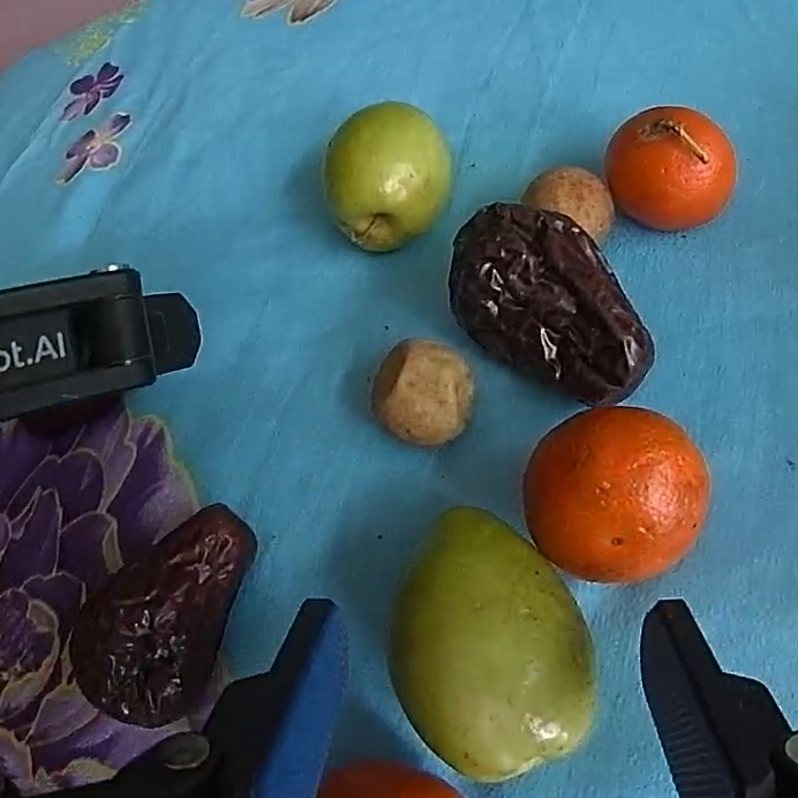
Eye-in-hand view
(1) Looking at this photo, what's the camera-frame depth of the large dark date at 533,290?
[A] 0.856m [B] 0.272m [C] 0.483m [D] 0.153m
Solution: D
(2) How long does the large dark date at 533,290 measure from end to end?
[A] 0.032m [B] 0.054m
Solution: B
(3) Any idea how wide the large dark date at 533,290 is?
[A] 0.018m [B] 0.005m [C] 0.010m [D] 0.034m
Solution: D
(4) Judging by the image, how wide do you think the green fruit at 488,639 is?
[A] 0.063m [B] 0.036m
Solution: B
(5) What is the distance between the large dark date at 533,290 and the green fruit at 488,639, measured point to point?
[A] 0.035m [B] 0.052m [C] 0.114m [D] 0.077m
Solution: D
